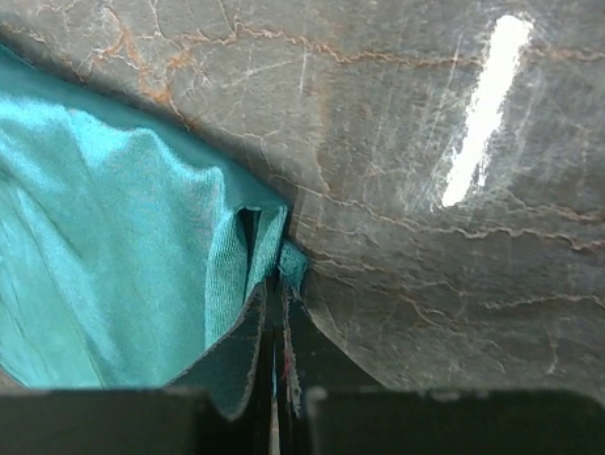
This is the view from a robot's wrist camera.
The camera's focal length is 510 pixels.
Should the TCP slide left or right to align with the fabric seen at 130,239? Answer in a sentence.
Pretty sure it's left.

